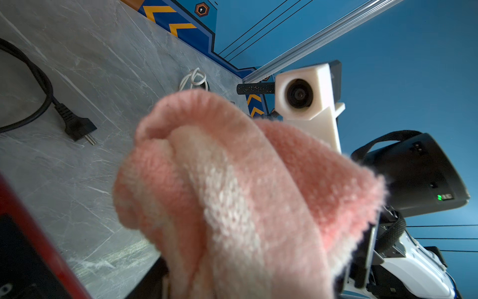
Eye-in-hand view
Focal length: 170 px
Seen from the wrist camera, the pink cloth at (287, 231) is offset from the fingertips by 1.7 centimetres to the right.
